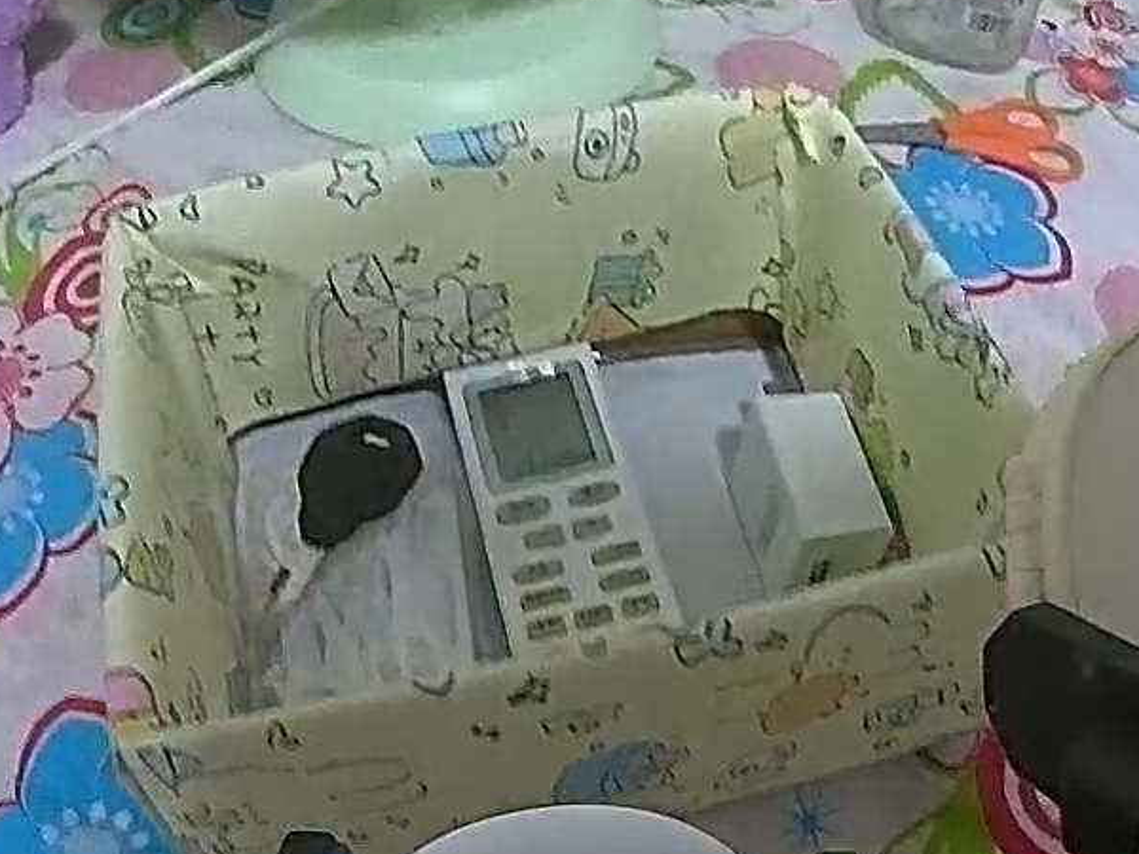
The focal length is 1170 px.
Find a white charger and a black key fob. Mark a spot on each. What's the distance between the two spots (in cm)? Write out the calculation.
White charger: pixel (809, 484), depth ≈ 29.2 cm
Black key fob: pixel (352, 477), depth ≈ 29.3 cm
Gap in the image plane ≈ 11.6 cm
Depth gap = 29.3 − 29.2 = 0.1 cm
Straight-line distance = √(gap in the image plane² + depth gap²) = √(11.6² + 0.1²) = 11.6 cm
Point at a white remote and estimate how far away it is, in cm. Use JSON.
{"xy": [560, 498], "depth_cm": 30.8}
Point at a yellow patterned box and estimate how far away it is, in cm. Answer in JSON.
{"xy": [553, 712], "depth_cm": 21.2}
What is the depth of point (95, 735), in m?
0.300
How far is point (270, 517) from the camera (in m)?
0.315
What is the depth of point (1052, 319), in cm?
38.6
